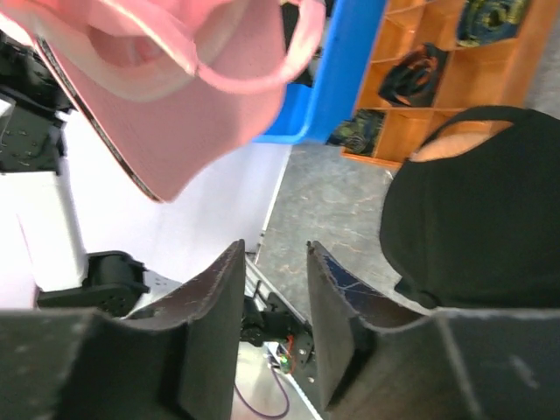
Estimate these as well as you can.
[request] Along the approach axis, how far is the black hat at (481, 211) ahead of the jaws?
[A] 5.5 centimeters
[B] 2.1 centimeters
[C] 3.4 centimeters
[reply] [A] 5.5 centimeters
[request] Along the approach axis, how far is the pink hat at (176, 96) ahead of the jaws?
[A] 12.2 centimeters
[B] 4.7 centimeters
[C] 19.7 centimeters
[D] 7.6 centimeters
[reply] [A] 12.2 centimeters
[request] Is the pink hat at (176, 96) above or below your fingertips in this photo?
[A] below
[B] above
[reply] [B] above
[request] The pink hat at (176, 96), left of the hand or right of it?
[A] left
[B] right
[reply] [A] left
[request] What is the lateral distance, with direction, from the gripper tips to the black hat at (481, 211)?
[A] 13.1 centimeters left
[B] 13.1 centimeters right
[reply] [B] 13.1 centimeters right
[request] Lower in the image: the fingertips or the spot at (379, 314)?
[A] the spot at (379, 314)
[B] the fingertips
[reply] [A] the spot at (379, 314)
